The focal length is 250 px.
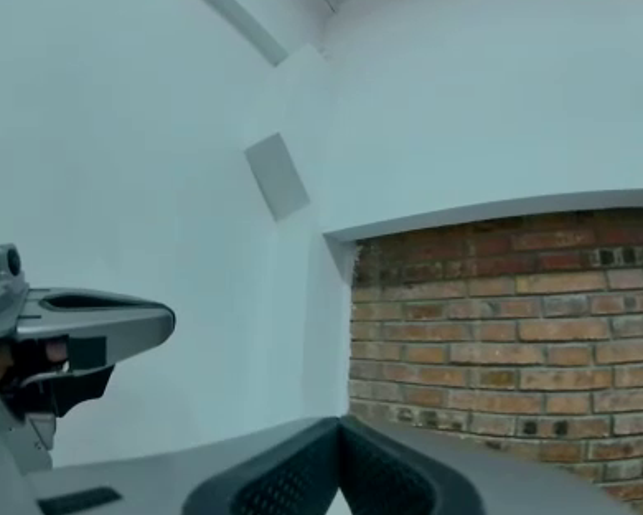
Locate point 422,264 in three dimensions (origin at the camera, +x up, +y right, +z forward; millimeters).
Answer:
(-17, 297, 698)

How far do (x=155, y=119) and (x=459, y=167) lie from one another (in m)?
0.75

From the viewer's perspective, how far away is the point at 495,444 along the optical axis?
16.65 inches

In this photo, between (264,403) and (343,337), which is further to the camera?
(343,337)

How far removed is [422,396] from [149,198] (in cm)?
83.3

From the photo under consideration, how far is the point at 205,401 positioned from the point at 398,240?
70.7cm

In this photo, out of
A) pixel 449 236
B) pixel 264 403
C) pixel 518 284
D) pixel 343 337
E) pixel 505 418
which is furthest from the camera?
pixel 343 337

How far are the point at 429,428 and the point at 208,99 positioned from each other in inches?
43.83

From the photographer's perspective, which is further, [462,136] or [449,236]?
[449,236]

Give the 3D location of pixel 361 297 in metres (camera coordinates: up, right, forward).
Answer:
(-0.128, 0.129, 0.776)

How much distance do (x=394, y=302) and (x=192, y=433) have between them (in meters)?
0.64

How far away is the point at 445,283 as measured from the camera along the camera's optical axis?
642 mm

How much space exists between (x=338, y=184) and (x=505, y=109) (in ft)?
1.71

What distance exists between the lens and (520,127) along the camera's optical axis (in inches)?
19.63

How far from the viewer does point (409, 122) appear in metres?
0.69

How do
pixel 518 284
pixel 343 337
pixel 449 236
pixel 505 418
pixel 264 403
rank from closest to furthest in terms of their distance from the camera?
pixel 505 418
pixel 518 284
pixel 264 403
pixel 449 236
pixel 343 337

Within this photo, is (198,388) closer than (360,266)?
Yes

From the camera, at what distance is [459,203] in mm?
541

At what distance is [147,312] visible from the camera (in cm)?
14.1

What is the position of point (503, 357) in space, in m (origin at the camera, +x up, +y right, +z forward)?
(-0.235, 0.453, 0.494)

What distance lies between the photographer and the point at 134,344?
12.9cm

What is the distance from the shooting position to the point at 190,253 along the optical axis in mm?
566

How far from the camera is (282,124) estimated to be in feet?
2.21
